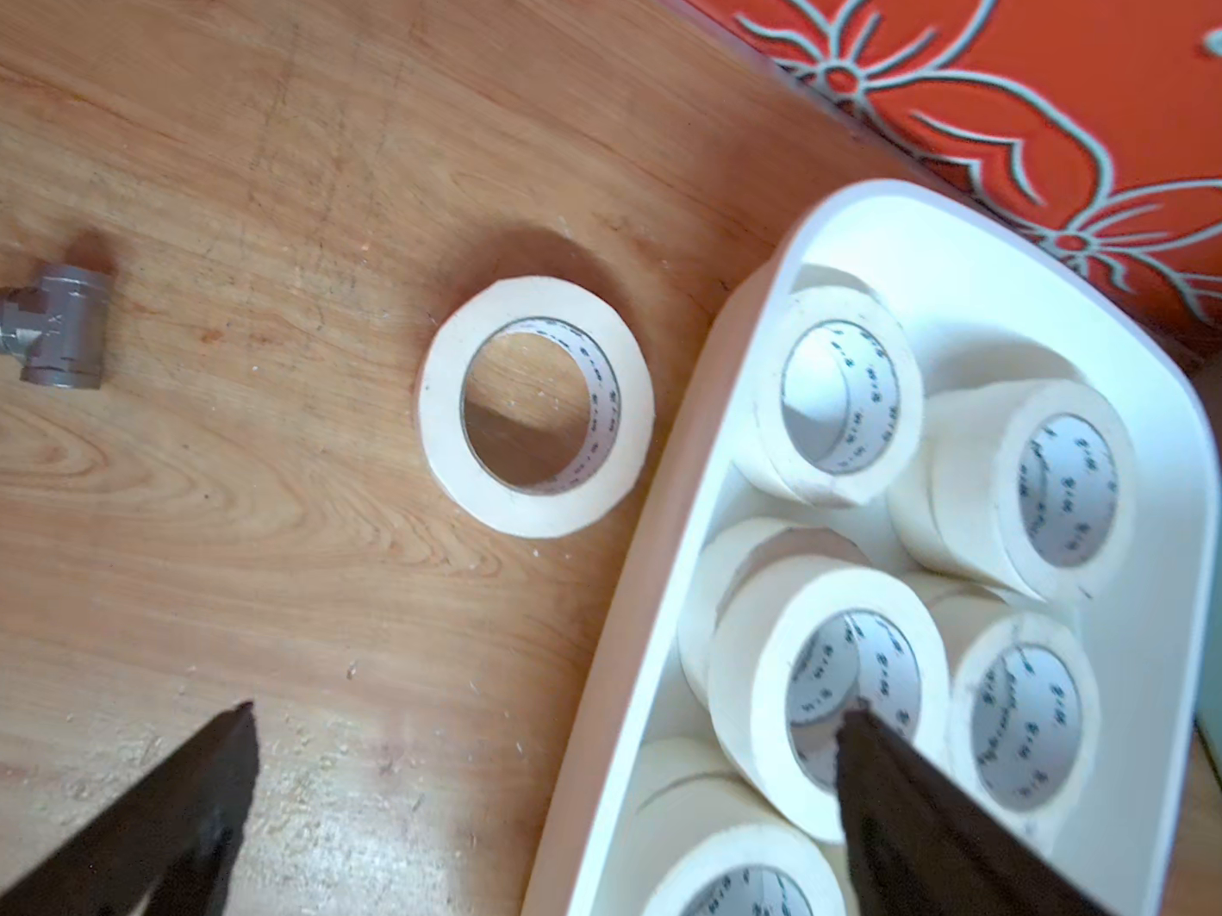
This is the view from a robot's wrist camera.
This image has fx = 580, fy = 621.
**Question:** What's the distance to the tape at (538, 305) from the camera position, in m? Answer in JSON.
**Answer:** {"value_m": 0.276}

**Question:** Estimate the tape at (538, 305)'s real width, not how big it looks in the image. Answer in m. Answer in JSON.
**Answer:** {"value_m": 0.116}

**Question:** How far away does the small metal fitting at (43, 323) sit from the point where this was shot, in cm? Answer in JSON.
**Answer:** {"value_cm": 22.9}

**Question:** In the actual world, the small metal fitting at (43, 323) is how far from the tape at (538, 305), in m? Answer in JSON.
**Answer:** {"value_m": 0.203}

